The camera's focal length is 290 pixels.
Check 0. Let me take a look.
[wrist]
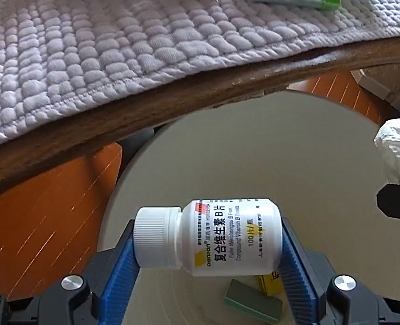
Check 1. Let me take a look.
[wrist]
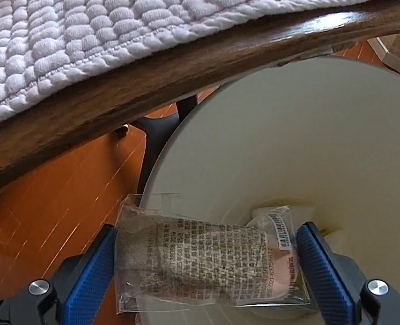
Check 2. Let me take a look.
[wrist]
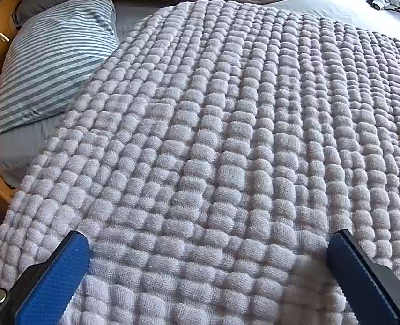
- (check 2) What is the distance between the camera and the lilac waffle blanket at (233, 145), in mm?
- From where the picture was taken, the lilac waffle blanket at (233, 145) is about 138 millimeters away.
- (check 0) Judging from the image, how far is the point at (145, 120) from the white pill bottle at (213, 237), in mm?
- The distance from the point at (145, 120) to the white pill bottle at (213, 237) is 61 millimeters.
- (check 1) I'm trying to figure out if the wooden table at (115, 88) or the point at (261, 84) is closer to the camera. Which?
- Of the wooden table at (115, 88) and the point at (261, 84), the one in front from the camera's view is the wooden table at (115, 88).
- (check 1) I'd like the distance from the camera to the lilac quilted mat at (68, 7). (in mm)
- In camera coordinates, the lilac quilted mat at (68, 7) has a depth of 105 millimeters.
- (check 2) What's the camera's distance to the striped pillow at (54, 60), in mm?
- Judging by eye, the striped pillow at (54, 60) is 663 millimeters from the camera.
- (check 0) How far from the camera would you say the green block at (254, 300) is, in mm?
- Judging by eye, the green block at (254, 300) is 378 millimeters from the camera.
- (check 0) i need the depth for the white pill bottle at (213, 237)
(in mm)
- The distance from the camera to the white pill bottle at (213, 237) is 93 millimeters.
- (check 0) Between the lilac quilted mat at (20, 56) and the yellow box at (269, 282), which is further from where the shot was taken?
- As for the yellow box at (269, 282) and the lilac quilted mat at (20, 56), the farther away is the yellow box.
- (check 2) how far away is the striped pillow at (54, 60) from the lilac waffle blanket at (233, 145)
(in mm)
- The direct distance between the lilac waffle blanket at (233, 145) and the striped pillow at (54, 60) works out to 710 millimeters.
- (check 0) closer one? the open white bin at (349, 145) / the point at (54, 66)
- When the open white bin at (349, 145) and the point at (54, 66) are compared by distance to the camera, the closer is the point at (54, 66).
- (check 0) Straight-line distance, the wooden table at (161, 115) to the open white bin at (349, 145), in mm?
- The estimated distance from the open white bin at (349, 145) to the wooden table at (161, 115) is 179 millimeters.
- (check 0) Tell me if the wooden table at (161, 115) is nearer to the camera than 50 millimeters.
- no
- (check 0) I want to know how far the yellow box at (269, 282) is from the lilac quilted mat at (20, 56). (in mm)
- Measured point to point, the yellow box at (269, 282) and the lilac quilted mat at (20, 56) are 402 millimeters apart.
